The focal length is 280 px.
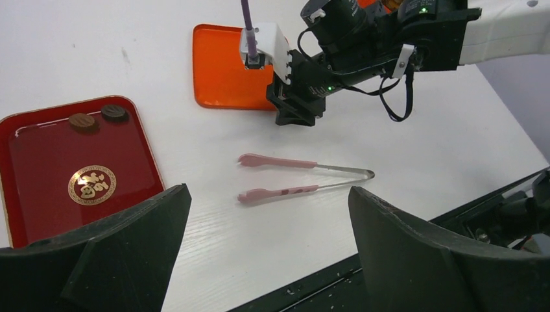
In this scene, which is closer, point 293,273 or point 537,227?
point 293,273

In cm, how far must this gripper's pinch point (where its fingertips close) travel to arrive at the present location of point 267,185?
29.0

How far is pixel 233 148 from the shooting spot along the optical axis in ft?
1.473

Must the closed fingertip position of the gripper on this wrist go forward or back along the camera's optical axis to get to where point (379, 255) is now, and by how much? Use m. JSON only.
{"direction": "back", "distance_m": 0.045}

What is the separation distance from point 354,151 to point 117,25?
47.3cm

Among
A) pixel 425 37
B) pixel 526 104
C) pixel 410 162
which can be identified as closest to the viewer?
pixel 425 37

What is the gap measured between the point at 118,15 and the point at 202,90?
0.208m

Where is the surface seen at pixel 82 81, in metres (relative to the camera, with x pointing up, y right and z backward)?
(0.118, -0.299, -0.424)

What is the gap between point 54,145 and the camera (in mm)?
374

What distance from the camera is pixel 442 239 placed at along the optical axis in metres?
0.077

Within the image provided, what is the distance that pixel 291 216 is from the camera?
1.405 feet

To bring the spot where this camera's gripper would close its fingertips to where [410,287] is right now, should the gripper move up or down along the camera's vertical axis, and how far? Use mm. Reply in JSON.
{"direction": "down", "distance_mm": 21}

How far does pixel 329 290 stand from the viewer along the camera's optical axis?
399 mm

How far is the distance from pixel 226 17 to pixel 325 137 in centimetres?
31.6

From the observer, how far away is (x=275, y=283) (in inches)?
15.09

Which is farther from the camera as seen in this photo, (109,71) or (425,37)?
(109,71)

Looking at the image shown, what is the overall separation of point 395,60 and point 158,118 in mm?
341

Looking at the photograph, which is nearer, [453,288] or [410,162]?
[453,288]

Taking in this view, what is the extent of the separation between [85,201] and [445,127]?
0.675 m

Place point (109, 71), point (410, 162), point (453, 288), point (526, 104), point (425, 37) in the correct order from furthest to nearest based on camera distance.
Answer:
point (526, 104)
point (410, 162)
point (109, 71)
point (425, 37)
point (453, 288)

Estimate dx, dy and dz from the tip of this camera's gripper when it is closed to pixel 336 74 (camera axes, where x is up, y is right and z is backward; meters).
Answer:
(0.120, 0.075, -0.193)

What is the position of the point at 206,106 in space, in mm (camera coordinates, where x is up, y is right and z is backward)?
(86, -119, -464)

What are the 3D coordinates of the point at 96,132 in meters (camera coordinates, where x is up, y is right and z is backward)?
(0.037, -0.259, -0.397)

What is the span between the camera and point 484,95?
70.5 cm

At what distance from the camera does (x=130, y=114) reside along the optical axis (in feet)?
1.383

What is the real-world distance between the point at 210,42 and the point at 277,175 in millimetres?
283

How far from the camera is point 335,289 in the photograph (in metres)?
0.402
